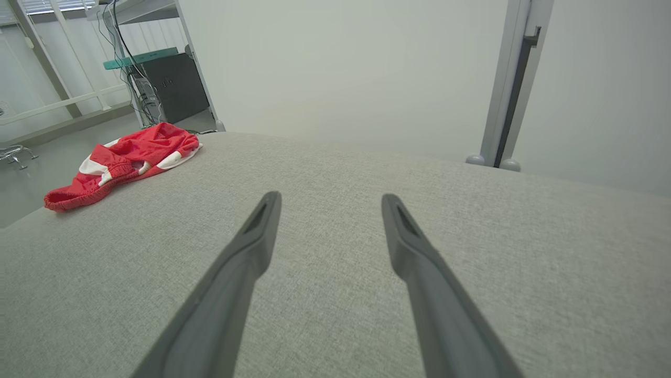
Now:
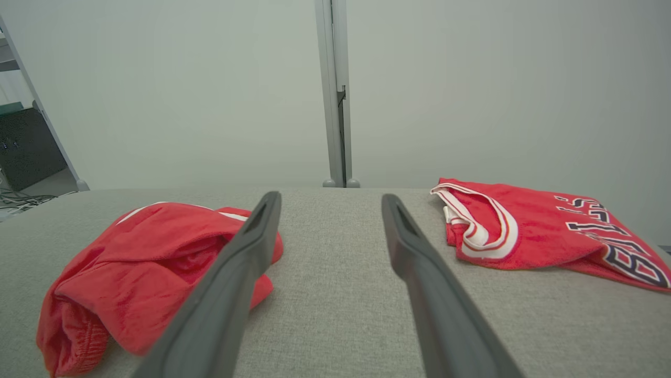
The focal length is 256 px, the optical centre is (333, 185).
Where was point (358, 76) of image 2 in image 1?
[568, 14]
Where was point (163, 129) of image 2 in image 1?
[297, 77]
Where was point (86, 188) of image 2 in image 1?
[222, 128]
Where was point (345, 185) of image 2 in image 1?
[497, 165]
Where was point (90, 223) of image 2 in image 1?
[233, 167]
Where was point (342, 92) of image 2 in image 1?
[532, 37]
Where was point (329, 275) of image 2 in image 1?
[581, 337]
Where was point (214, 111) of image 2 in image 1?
[352, 59]
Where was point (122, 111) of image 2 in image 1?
[261, 55]
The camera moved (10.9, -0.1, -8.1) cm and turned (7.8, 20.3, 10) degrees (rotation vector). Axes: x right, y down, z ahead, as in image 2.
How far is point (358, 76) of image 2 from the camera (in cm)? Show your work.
Same point in image 1: (568, 14)
Lens distortion: too large to triangulate
Estimated depth ≈ 60.8 cm
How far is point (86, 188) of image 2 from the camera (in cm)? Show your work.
Same point in image 1: (222, 128)
Lens distortion: too large to triangulate
Estimated depth ≈ 93.9 cm
